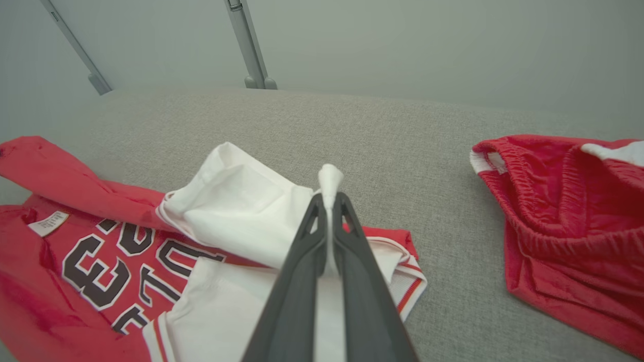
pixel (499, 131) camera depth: 24.0 cm.
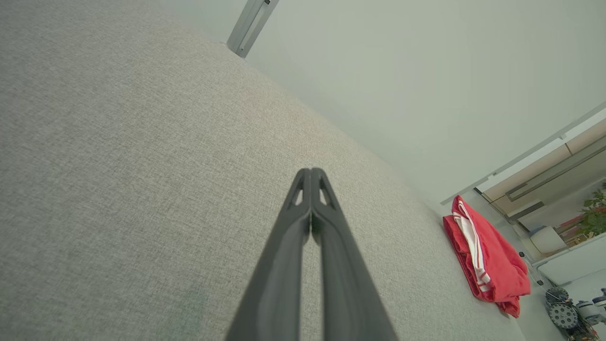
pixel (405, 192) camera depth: 44.3 cm.
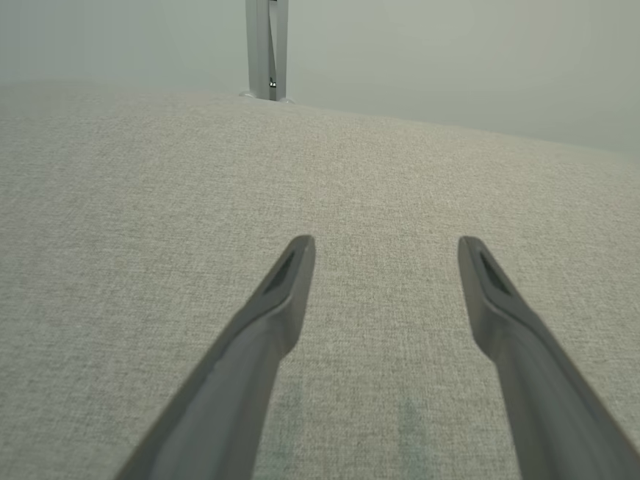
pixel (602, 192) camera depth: 26.5 cm.
